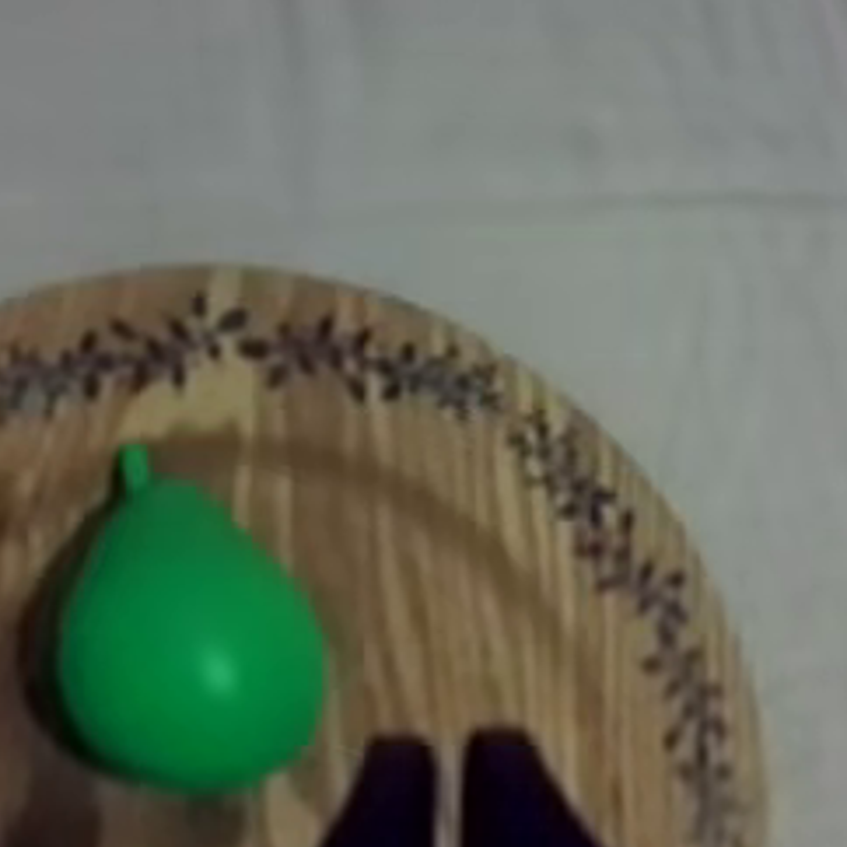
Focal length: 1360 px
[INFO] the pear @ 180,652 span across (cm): 7.3
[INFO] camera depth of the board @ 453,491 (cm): 40.4
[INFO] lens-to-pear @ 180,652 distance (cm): 32.8
